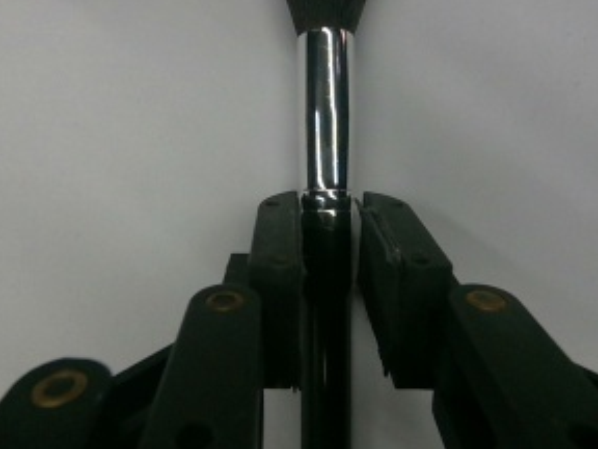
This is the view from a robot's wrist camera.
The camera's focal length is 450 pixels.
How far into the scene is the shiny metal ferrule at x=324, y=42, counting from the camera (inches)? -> 3.5
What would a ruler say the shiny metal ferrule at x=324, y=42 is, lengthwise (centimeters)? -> 3.6
